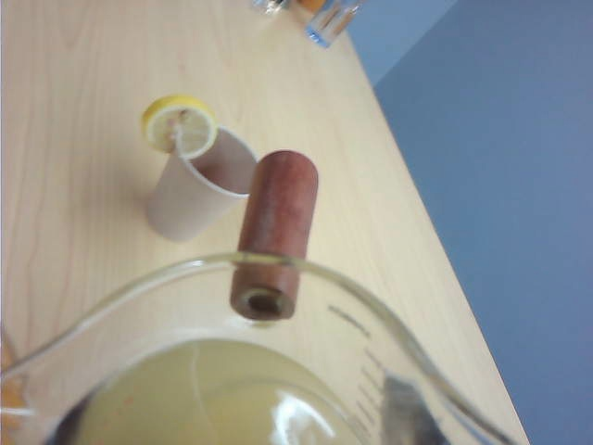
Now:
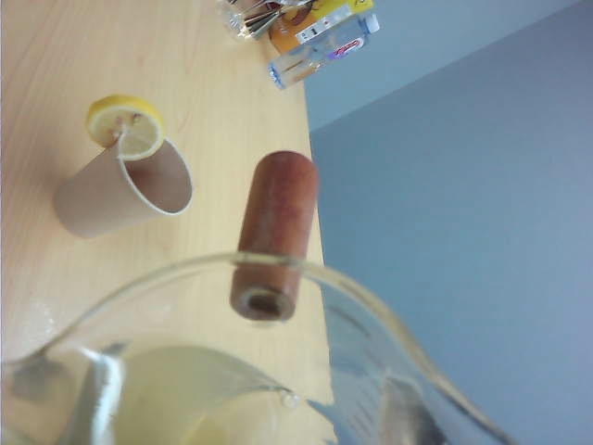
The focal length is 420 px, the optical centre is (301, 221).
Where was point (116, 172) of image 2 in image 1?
[185, 172]
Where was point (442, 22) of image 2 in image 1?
out of view
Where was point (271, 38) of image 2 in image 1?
[301, 2]
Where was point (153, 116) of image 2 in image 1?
[199, 108]
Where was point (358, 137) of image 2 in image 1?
[424, 72]
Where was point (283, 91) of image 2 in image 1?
[328, 49]
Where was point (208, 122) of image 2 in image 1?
[262, 105]
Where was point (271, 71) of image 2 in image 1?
[312, 34]
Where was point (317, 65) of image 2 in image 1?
[353, 8]
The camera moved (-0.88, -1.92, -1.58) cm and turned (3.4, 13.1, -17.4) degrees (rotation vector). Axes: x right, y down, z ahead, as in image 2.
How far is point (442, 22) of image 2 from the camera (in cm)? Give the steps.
In image 1: out of view, so can't triangulate
Depth by eye ≈ 213.2 cm
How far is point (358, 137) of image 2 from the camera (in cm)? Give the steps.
In image 1: (424, 72)
Lens distortion: small
With the camera's turn undone = (424, 72) rotated by (-3.4, -13.1, 17.4) degrees = (357, 132)
Disparity in y = 132 - 137 = -5 px, too small to triangulate
Depth by eye ≈ 245.0 cm
